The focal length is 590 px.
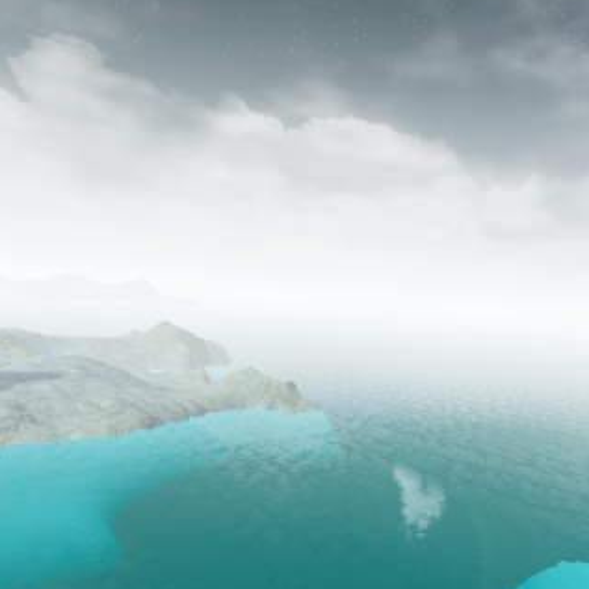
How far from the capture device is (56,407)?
50.5 metres

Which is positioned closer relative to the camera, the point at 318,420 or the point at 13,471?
the point at 13,471

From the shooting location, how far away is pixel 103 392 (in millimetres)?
54787

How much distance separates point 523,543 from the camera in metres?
53.7

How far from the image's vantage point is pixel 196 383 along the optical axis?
7224 cm

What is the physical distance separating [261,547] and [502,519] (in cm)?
2556

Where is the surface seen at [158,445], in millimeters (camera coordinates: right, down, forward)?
(-10569, 12476, 51698)

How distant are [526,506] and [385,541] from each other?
74.5 ft

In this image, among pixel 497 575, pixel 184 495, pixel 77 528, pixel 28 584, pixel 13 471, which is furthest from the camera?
pixel 184 495

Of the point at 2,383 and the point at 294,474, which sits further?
the point at 294,474

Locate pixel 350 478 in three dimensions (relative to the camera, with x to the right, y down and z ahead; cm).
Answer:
(596, 1799, 5810)

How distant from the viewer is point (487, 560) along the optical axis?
49266mm

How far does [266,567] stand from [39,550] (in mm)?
19101

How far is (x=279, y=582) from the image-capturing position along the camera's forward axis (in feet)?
148

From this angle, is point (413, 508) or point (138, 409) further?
point (413, 508)

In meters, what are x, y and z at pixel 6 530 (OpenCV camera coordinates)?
(-14.62, 12.41, 34.24)

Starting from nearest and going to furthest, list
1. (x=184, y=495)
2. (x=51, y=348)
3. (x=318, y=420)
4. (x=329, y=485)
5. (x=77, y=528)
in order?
(x=77, y=528), (x=184, y=495), (x=329, y=485), (x=318, y=420), (x=51, y=348)

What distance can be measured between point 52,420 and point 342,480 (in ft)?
84.7

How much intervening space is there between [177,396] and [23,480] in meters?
19.5

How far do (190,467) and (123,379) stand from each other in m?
11.9

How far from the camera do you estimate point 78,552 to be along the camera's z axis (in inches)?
1386

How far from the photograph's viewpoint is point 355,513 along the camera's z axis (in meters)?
54.7

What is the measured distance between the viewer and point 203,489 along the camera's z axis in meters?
54.1
